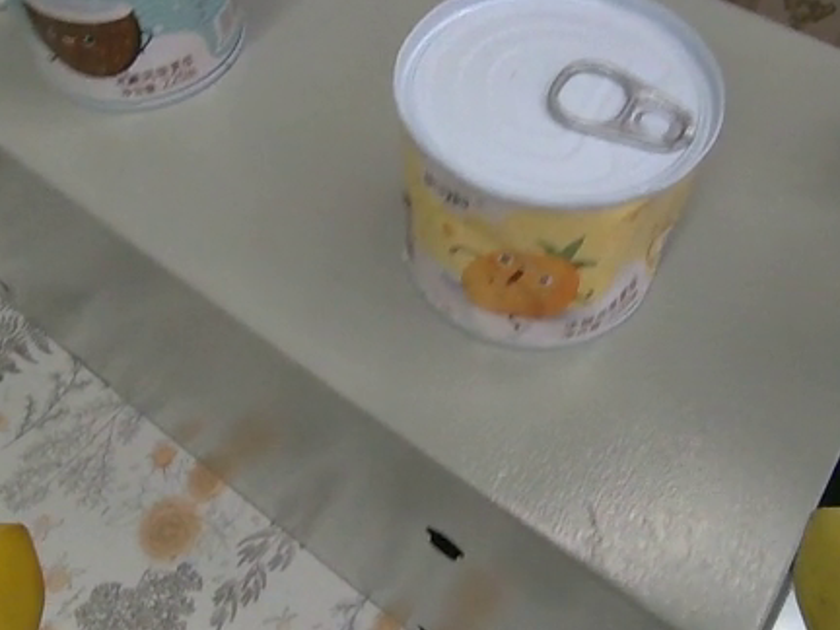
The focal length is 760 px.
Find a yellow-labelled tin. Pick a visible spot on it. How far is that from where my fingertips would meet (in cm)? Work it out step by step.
Where the fingertips would meet: at (417, 554), depth ~ 9.4 cm
Yellow-labelled tin: at (562, 102), depth ~ 17.3 cm
Ahead = object depth - fingertip depth = 17.3 - 9.4 = 7.9 cm
Right of the fingertips ~ 3.5 cm
Down from the fingertips ~ -7.4 cm
Distance = sqrt(ahead**2 + right**2 + down**2) = sqrt(7.9**2 + 3.5**2 + (-7.4)**2) = 11.4 cm
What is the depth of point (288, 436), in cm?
28.2
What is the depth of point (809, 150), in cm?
24.2
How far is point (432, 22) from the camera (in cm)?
18.6
